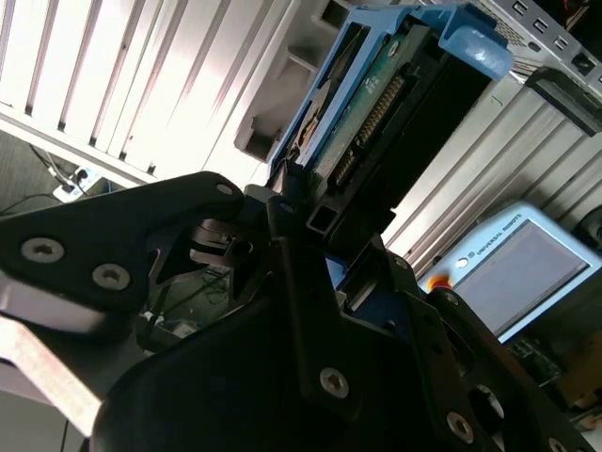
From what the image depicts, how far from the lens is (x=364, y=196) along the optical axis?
0.114 m

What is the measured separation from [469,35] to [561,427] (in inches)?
3.75

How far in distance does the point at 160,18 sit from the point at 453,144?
39.4cm

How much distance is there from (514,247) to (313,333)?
0.573m

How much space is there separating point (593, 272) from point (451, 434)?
678 millimetres

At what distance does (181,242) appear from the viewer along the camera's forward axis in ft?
0.334

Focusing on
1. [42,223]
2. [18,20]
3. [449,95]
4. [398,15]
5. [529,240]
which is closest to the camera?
[42,223]

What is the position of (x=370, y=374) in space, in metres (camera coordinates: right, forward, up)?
(0.015, 0.078, -0.032)

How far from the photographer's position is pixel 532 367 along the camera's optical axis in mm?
1893

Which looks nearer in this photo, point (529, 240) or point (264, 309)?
point (264, 309)

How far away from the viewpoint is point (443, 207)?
0.552m

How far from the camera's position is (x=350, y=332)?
3.41 inches

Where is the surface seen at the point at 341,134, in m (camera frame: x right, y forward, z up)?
(0.015, 0.135, 0.032)

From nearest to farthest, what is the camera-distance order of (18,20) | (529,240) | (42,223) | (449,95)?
(42,223)
(449,95)
(18,20)
(529,240)

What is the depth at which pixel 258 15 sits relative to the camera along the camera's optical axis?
41.6cm

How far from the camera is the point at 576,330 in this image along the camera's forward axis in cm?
186.5

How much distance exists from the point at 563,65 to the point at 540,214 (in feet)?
0.946

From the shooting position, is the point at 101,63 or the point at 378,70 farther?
the point at 101,63

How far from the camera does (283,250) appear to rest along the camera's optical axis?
0.305ft

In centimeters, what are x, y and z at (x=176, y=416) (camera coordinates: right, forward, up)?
(-1.8, 5.5, -2.9)

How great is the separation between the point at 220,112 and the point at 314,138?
341mm

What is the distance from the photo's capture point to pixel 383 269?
12.2 cm
